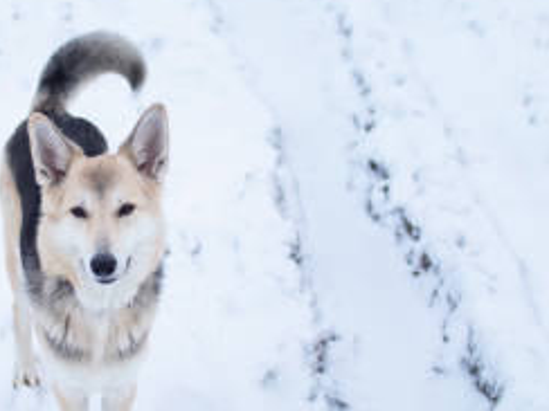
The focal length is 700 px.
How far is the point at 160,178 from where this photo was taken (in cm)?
315

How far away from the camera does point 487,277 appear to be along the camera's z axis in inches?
182

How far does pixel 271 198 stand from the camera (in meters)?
5.22

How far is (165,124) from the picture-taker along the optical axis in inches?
117

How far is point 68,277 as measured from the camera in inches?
113

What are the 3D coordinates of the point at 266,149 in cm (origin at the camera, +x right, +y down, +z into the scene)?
(-9, -44, 569)

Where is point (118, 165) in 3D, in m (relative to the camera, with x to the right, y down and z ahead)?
(-0.66, -0.17, 2.89)

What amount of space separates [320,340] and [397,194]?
147 centimetres

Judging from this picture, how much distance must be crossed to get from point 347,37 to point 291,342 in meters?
3.92

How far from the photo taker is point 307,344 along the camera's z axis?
13.7 feet

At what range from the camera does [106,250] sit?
2.66 m

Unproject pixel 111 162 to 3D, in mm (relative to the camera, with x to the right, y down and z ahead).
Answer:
(-688, -180, 2875)

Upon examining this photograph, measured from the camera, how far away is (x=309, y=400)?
3.86 meters

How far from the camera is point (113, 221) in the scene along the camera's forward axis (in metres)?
2.75

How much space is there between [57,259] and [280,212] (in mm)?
2469
